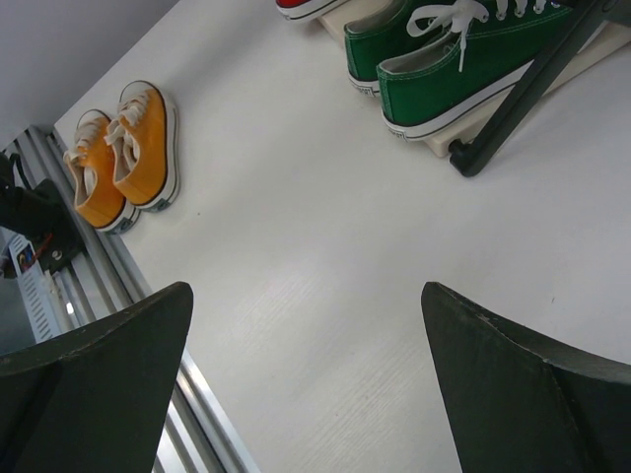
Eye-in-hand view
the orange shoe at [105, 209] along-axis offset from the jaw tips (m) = 0.268
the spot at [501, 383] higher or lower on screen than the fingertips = lower
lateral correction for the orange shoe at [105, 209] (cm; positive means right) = -26.5
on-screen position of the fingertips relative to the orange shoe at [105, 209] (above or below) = below
